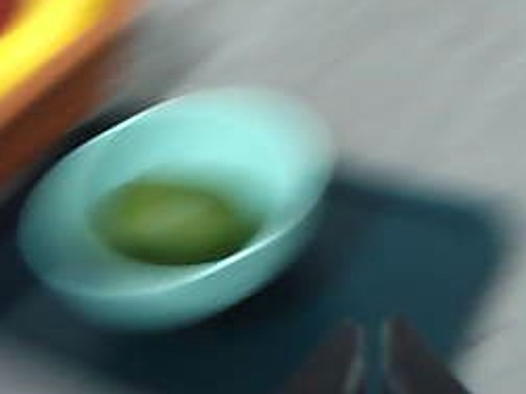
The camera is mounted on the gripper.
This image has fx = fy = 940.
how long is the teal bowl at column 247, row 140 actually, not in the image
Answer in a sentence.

The object referred to as the teal bowl at column 247, row 140 is roughly 16.9 cm long.

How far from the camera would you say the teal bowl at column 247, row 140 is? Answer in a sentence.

The teal bowl at column 247, row 140 has a depth from the camera of 47.7 cm.

